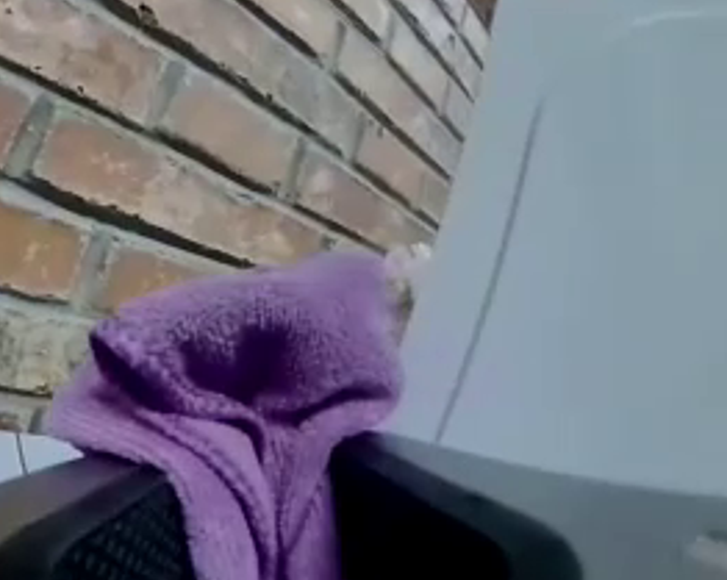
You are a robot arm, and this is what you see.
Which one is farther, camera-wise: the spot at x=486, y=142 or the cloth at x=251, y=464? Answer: The spot at x=486, y=142
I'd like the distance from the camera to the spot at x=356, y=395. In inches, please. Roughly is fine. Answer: ~4in
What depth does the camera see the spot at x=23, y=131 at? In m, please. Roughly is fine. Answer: ~0.16m
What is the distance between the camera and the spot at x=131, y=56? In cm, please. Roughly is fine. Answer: ~20cm
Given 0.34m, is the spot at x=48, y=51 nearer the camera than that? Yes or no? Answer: Yes
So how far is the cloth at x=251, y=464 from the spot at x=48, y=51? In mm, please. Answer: ~227mm
